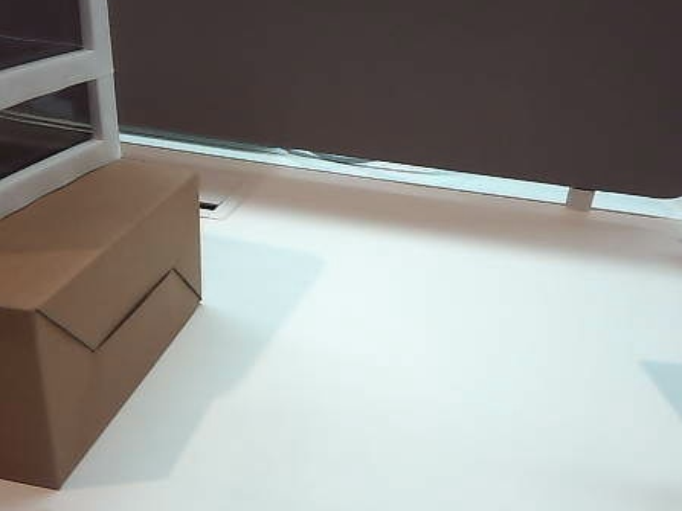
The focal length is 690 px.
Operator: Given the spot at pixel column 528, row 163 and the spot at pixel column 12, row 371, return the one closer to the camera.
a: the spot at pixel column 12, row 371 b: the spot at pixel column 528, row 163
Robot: a
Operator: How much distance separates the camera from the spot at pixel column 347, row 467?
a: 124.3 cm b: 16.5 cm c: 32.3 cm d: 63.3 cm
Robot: c
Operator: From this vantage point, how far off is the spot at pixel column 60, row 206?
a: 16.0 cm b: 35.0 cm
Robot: b
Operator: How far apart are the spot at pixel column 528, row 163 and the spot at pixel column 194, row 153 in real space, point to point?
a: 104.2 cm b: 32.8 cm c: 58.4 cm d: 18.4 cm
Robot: b
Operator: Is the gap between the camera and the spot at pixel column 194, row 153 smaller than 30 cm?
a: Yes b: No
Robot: b
